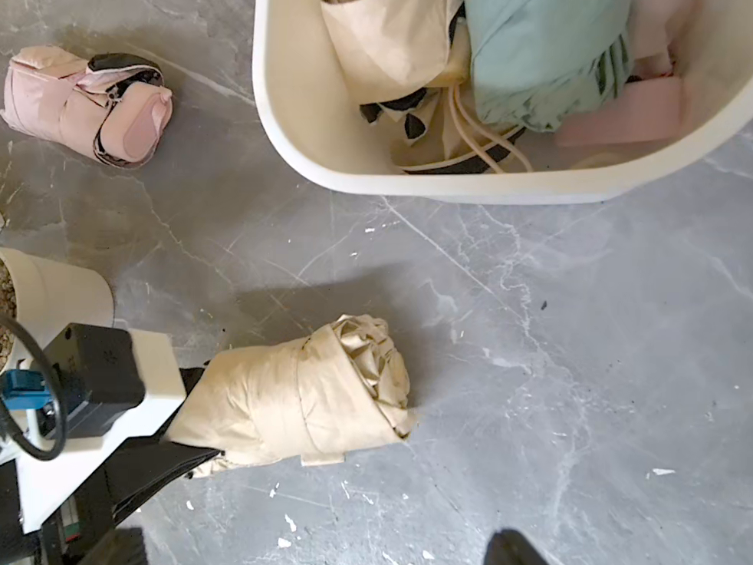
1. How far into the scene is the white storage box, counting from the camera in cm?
20.3 centimetres
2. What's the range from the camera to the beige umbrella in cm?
27.2 centimetres
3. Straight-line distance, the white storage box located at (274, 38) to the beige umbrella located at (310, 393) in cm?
16.2 centimetres
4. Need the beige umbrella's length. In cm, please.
13.6 centimetres
